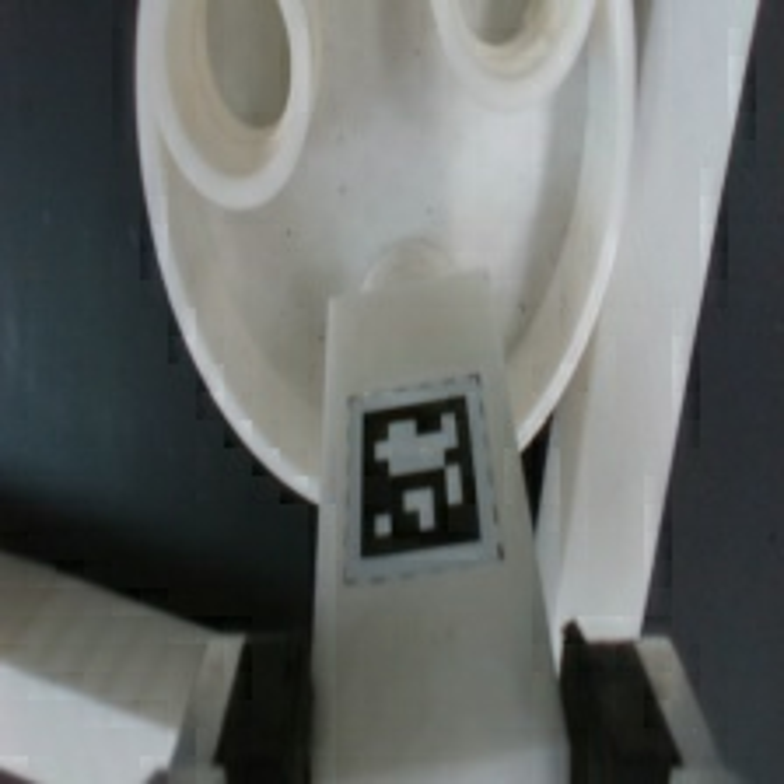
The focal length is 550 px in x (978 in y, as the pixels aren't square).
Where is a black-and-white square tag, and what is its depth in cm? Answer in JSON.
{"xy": [421, 470], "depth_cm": 8.4}
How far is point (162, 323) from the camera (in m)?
0.167
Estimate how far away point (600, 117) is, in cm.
13.2
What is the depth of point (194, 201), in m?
0.142
